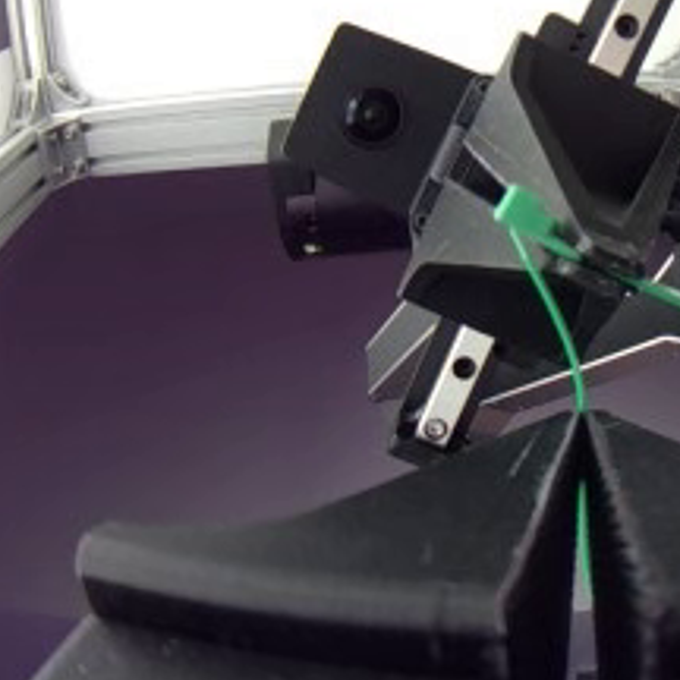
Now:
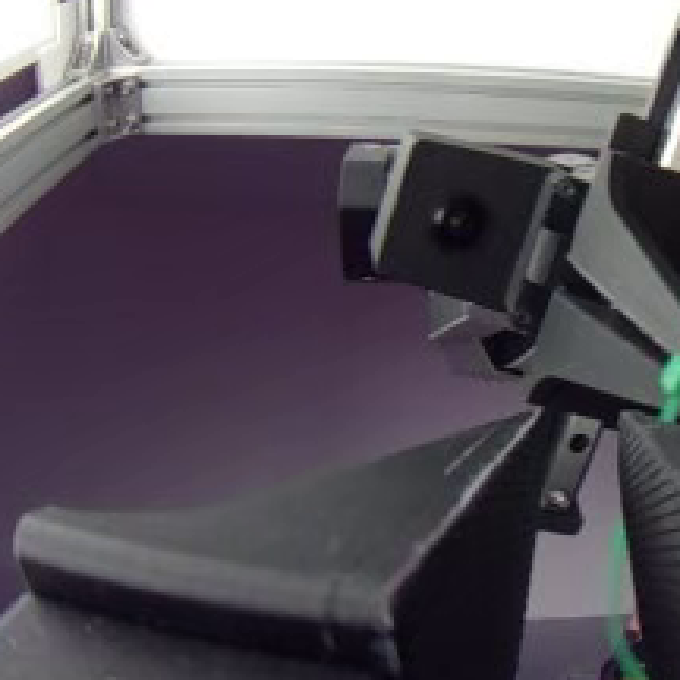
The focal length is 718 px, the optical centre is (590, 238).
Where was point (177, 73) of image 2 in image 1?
[119, 113]
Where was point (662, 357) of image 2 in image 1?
moved
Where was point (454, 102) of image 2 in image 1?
hidden
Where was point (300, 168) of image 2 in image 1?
[269, 179]
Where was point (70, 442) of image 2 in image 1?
[63, 480]
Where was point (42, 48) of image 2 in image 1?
out of view
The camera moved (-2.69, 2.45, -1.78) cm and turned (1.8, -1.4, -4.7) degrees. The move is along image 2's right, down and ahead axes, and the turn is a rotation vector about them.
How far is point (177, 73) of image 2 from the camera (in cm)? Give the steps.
Match in image 1: (119, 113)
Lens distortion: too large to triangulate
Estimated depth ≈ 66.7 cm
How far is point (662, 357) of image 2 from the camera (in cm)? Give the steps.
Match in image 1: it moved, so can't triangulate
Estimated depth ≈ 14.7 cm
